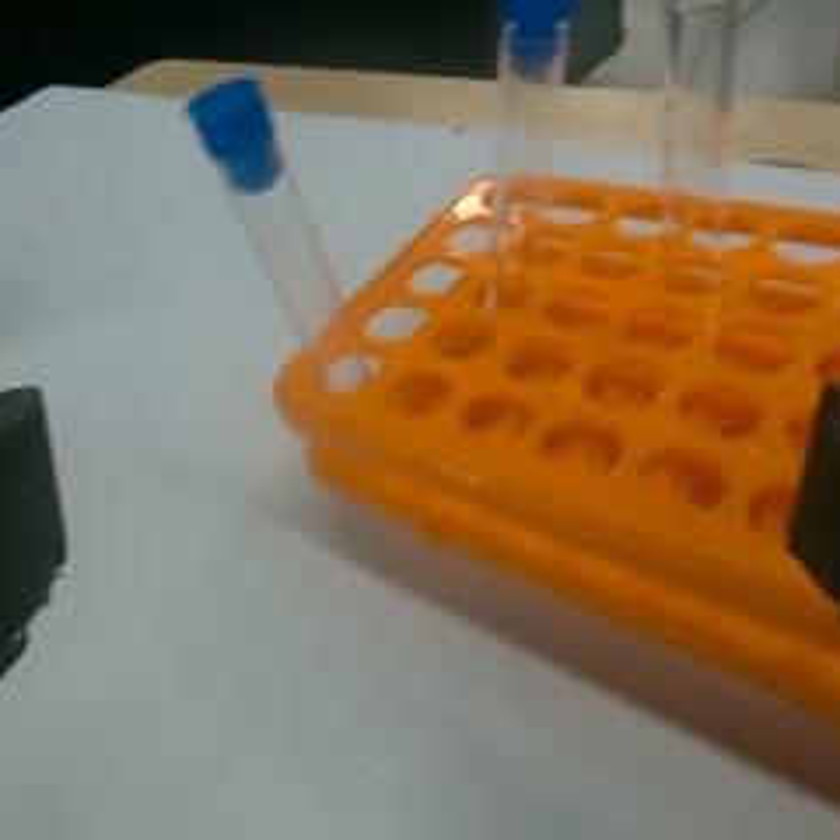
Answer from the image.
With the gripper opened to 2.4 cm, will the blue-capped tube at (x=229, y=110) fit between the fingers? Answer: Yes.
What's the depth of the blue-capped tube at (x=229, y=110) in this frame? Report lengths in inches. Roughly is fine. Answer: Close to 6 in.
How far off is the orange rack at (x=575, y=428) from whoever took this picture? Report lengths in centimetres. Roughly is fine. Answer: Maybe 18 cm.
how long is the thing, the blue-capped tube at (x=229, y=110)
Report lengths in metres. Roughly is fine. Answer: 0.08 m.
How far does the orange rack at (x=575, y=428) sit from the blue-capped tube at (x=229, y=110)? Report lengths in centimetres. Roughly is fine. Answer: My estimate is 10 cm.
